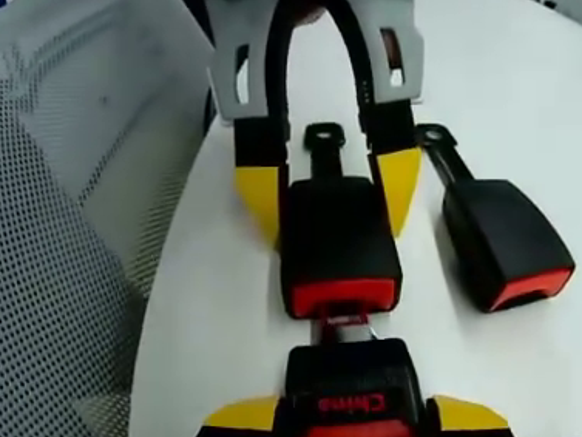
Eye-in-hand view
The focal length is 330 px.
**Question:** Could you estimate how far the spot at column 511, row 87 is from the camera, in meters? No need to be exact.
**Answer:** Roughly 0.30 m

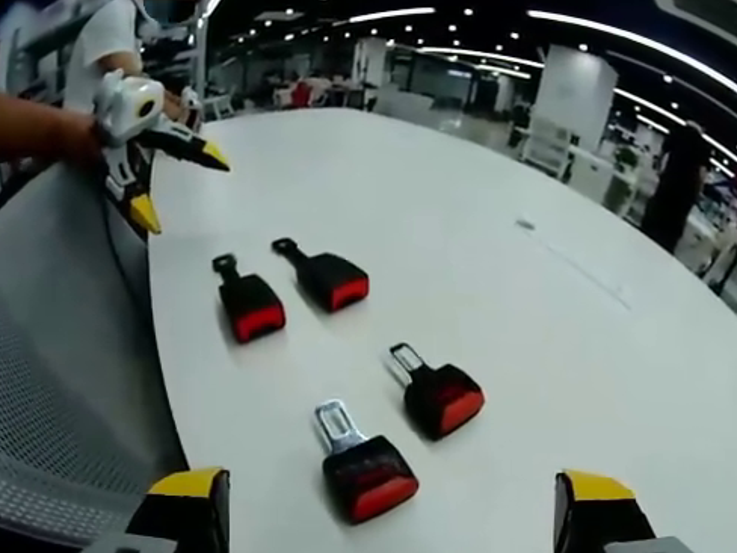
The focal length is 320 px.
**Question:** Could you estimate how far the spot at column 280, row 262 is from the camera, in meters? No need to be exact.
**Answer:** Roughly 0.39 m

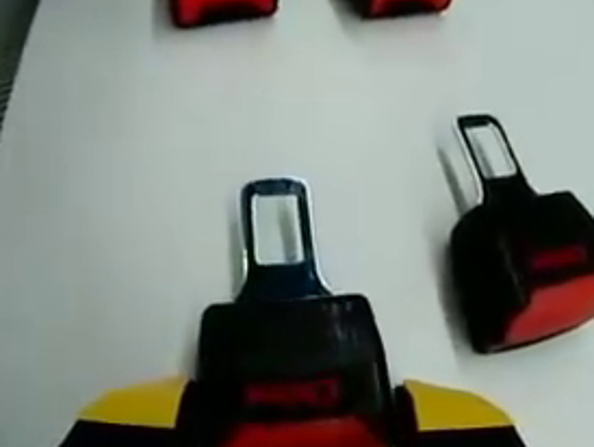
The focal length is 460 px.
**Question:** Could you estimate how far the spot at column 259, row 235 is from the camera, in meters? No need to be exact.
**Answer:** Roughly 0.16 m

